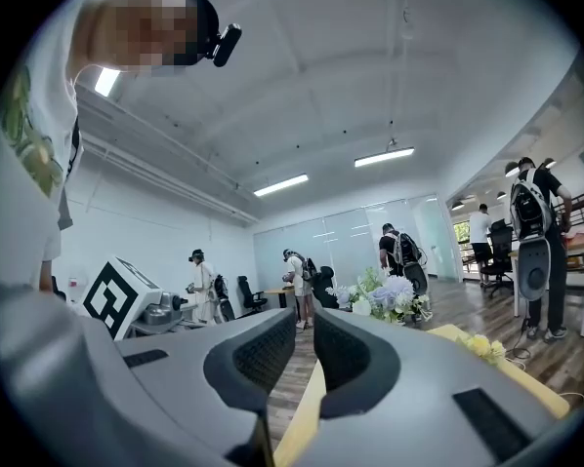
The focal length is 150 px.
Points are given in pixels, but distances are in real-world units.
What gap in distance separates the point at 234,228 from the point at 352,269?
140.62 inches

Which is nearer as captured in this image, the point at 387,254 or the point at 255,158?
the point at 387,254

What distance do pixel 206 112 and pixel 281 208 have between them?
3198 mm

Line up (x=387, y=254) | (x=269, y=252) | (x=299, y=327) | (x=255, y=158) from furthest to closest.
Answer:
(x=269, y=252) > (x=255, y=158) > (x=299, y=327) > (x=387, y=254)

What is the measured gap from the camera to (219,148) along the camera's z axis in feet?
9.96

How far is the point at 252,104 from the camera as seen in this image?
221.2 centimetres

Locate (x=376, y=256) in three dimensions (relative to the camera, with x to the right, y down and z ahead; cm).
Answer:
(212.8, 59.5, 338.2)

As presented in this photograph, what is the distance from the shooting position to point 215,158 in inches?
129.54

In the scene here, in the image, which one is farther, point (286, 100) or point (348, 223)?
point (348, 223)

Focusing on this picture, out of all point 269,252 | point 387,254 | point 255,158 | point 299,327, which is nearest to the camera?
point 387,254

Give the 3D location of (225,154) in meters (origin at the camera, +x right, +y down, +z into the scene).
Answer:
(-1.656, -1.930, 3.250)

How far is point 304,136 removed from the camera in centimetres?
309.0

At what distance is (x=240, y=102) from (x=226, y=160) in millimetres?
1580

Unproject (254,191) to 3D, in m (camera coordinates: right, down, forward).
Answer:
(-0.900, -0.998, 3.426)

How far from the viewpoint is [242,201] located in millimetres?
4721

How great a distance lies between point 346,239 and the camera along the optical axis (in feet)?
12.32

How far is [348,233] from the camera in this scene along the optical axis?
12.365 ft

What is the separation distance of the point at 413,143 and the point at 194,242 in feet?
20.06

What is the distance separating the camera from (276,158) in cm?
364.3

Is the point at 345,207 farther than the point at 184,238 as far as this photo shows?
Yes

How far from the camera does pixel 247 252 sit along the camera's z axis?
4638mm

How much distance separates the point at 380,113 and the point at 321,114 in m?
1.36

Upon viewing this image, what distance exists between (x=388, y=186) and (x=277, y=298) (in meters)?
4.50
